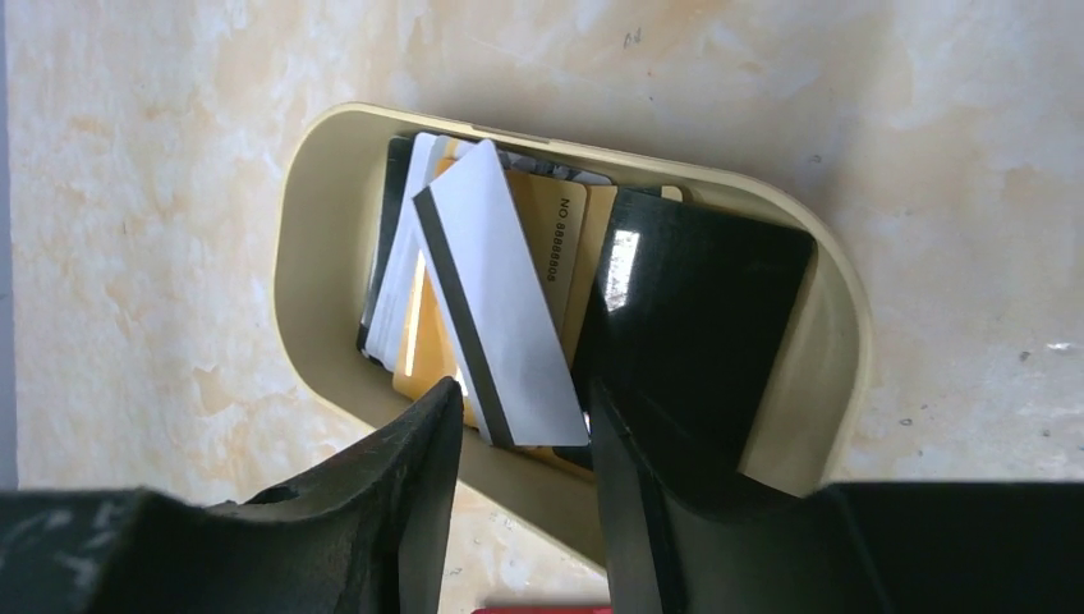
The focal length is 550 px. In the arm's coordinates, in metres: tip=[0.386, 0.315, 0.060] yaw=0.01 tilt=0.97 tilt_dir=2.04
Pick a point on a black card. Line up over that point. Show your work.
Black card: at (690, 307)
Where the gripper would land: (552, 380)
Gap right in the image ≈ 0.035 m
Gap up in the image ≈ 0.021 m
Image right, in the arm's axes = (cos(yaw), sin(yaw)) = (cos(0.01), sin(0.01)) = (1.000, 0.010)
Image up, in the arm's axes = (-sin(yaw), cos(yaw)) = (-0.010, 1.000)
Move = gap right × image right + gap up × image up = 0.035 × (1.000, 0.010) + 0.021 × (-0.010, 1.000) = (0.035, 0.021) m
Goal = tip + move = (0.386, 0.315) + (0.035, 0.021) = (0.421, 0.336) m
Length of the move = √(0.035² + 0.021²) = 0.041 m
Lined up before the move (within 0.02 m)? 0.041 ≥ 0.02, so no
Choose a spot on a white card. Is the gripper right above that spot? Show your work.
White card: at (492, 307)
Where the gripper would land: (552, 380)
Gap right in the image ≈ -0.020 m
Gap up in the image ≈ 0.020 m
Image right, in the arm's axes = (cos(yaw), sin(yaw)) = (cos(0.01), sin(0.01)) = (1.000, 0.010)
Image up, in the arm's axes = (-sin(yaw), cos(yaw)) = (-0.010, 1.000)
Move = gap right × image right + gap up × image up = -0.020 × (1.000, 0.010) + 0.020 × (-0.010, 1.000) = (-0.020, 0.020) m
Goal = tip + move = (0.386, 0.315) + (-0.020, 0.020) = (0.366, 0.335) m
Length of the move = √((-0.020)² + 0.020²) = 0.028 m
Lined up (within 0.02 m)? 0.028 ≥ 0.02, so no
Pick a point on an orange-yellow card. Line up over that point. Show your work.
Orange-yellow card: at (556, 243)
Where the gripper would land: (552, 380)
Gap right in the image ≈ -0.003 m
Gap up in the image ≈ 0.039 m
Image right, in the arm's axes = (cos(yaw), sin(yaw)) = (cos(0.01), sin(0.01)) = (1.000, 0.010)
Image up, in the arm's axes = (-sin(yaw), cos(yaw)) = (-0.010, 1.000)
Move = gap right × image right + gap up × image up = -0.003 × (1.000, 0.010) + 0.039 × (-0.010, 1.000) = (-0.003, 0.039) m
Goal = tip + move = (0.386, 0.315) + (-0.003, 0.039) = (0.383, 0.354) m
Length of the move = √((-0.003)² + 0.039²) = 0.039 m
Lined up before the move (within 0.02 m)? 0.039 ≥ 0.02, so no
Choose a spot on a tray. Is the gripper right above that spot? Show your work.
Tray: at (313, 256)
Where the gripper would land: (552, 380)
Gap right in the image ≈ -0.103 m
Gap up in the image ≈ 0.038 m
Image right, in the arm's axes = (cos(yaw), sin(yaw)) = (cos(0.01), sin(0.01)) = (1.000, 0.010)
Image up, in the arm's axes = (-sin(yaw), cos(yaw)) = (-0.010, 1.000)
Move = gap right × image right + gap up × image up = -0.103 × (1.000, 0.010) + 0.038 × (-0.010, 1.000) = (-0.103, 0.037) m
Goal = tip + move = (0.386, 0.315) + (-0.103, 0.037) = (0.283, 0.352) m
Length of the move = √((-0.103)² + 0.037²) = 0.109 m
Lined up (within 0.02 m)? 0.109 ≥ 0.02, so no
